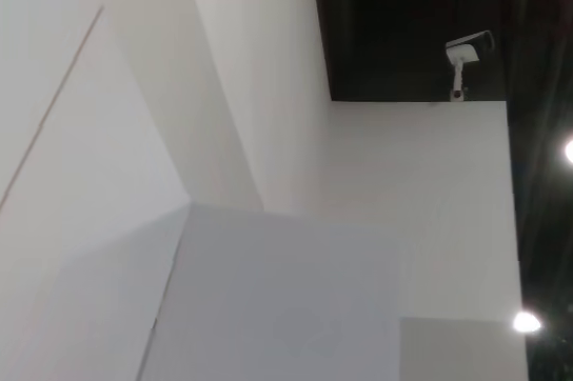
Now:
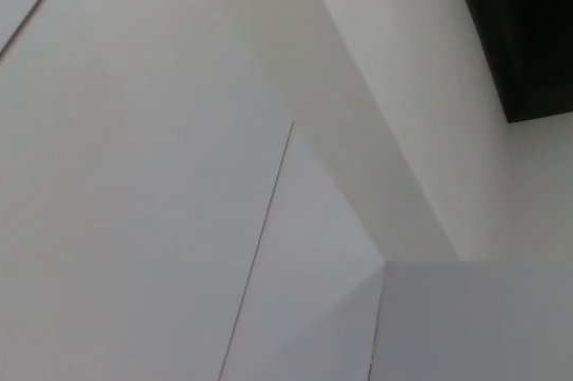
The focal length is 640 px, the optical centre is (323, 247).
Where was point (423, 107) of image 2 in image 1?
[254, 54]
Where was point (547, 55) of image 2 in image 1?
[377, 41]
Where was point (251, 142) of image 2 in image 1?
[41, 10]
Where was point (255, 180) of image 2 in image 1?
[40, 58]
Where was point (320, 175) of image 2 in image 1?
[127, 82]
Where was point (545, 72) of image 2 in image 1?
[372, 57]
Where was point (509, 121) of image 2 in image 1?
[332, 99]
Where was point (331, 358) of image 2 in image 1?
[110, 294]
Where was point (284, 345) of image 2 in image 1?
[52, 268]
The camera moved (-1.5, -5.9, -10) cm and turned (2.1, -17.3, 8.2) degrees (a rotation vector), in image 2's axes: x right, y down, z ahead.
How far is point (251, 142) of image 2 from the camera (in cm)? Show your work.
Match in image 1: (41, 10)
Lens distortion: small
Without the rotation = (41, 10) rotated by (-2.1, 17.3, -8.2) degrees = (226, 80)
Shift in y = 80 - 142 = -62 px
Pixels from centre = 80 - 247 = -167 px
Depth = (focal length * move down - pixels from centre * move ahead) / shift = (640 * (-5.9) - (-167) * (-10)) / (-62) = (-3776 - 1670) / (-62) = -5446 / (-62) = 87.8 cm
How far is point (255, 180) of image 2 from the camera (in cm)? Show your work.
Match in image 1: (40, 58)
Lens distortion: small
Without the rotation = (40, 58) rotated by (-2.1, 17.3, -8.2) degrees = (231, 123)
Shift in y = 123 - 180 = -57 px
Pixels from centre = 123 - 247 = -124 px
Depth = (focal length * move down - pixels from centre * move ahead) / shift = (640 * (-5.9) - (-124) * (-10)) / (-57) = (-3776 - 1240) / (-57) = -5016 / (-57) = 88.0 cm
